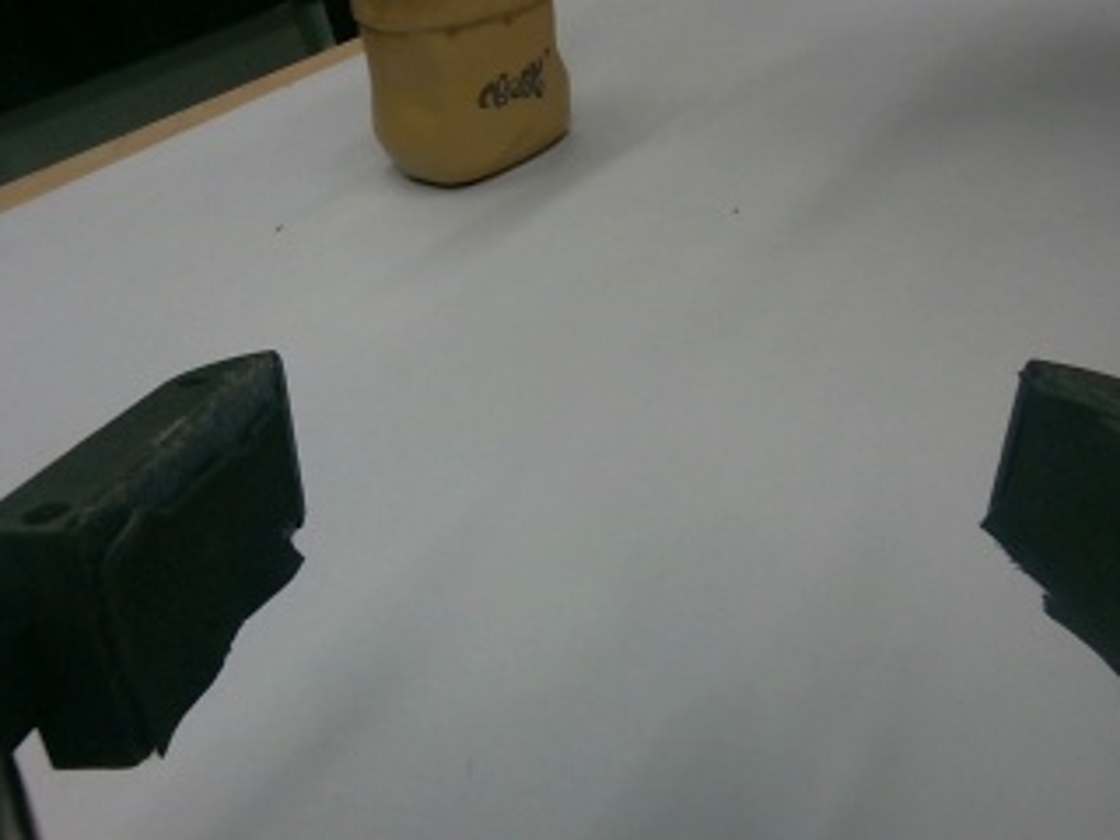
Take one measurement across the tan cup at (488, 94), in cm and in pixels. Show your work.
Physical span ≈ 7.9 cm
Edges: (372, 94), (568, 94)
Apparent span = 568 - 372 = 196 px
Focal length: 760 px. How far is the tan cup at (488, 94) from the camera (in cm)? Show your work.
Depth = focal length · physical span / apparent span = 760 · 7.9 / 196 = 30.6 cm
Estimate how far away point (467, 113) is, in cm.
29.0
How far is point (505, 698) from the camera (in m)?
0.149
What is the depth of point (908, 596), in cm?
15.5
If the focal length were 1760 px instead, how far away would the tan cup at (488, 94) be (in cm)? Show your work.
Depth = focal length · physical span / apparent span = 1760 · 7.9 / 196 = 70.9 cm
